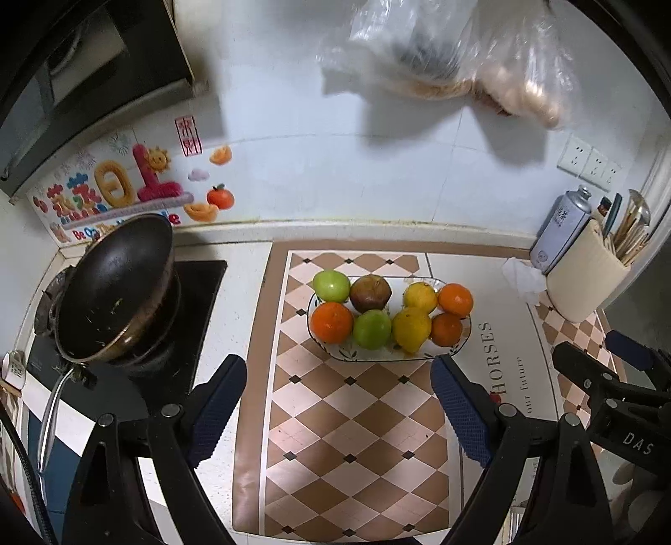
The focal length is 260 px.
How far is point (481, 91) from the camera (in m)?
0.255
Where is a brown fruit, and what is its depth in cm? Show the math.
Pixel: (370, 293)
Endpoints: (350, 300), (390, 287)
Apparent size = sqrt((390 - 350)**2 + (300 - 287)**2) = 42 px
True size ~ 6.6 cm
Depth = focal length * true size / apparent size = 260 * 6.6 / 42 = 40.9 cm
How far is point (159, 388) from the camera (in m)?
0.338
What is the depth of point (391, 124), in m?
0.353
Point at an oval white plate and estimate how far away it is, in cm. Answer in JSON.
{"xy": [379, 356], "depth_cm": 38.2}
